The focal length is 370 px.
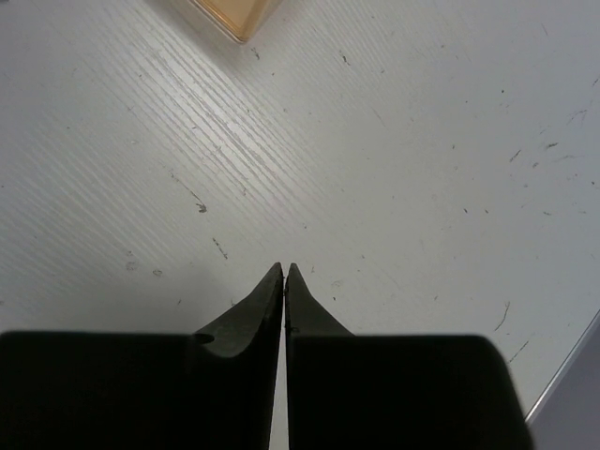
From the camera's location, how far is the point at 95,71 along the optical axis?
0.203m

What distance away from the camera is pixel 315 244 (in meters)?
0.253

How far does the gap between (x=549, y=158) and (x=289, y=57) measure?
24.7 cm

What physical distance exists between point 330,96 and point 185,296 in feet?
0.535

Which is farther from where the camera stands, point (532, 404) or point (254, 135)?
point (532, 404)

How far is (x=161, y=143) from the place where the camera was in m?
0.217

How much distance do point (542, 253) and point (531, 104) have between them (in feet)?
0.429

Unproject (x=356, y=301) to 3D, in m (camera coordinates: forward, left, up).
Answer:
(0.266, -0.041, -0.051)

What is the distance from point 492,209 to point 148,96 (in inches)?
10.68

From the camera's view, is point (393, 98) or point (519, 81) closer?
point (393, 98)

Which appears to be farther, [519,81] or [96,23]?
[519,81]

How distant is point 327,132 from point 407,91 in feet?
0.237

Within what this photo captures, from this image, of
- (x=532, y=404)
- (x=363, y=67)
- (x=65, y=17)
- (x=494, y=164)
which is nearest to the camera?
(x=65, y=17)

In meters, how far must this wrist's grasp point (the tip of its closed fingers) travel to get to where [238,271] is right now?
0.095

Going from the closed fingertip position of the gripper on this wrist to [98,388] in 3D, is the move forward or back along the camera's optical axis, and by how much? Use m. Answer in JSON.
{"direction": "back", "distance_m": 0.119}

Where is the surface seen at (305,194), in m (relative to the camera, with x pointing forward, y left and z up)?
(0.248, -0.003, 0.024)

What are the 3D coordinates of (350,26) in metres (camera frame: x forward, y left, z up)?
(0.251, -0.034, 0.141)

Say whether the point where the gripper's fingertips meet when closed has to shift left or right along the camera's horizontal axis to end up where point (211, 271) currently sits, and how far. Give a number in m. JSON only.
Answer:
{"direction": "left", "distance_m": 0.050}

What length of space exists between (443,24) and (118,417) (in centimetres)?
32.5

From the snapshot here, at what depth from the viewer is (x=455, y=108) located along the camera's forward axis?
0.932ft

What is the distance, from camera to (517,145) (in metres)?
0.308

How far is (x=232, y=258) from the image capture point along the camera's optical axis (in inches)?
9.27

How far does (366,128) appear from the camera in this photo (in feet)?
0.854

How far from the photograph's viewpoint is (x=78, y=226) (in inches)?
8.11

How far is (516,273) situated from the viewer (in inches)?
12.46

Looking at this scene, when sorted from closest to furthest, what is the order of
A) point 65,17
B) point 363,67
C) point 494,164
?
point 65,17, point 363,67, point 494,164

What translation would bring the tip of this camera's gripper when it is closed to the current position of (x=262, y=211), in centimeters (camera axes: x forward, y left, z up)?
(9.0, 1.8, 2.9)
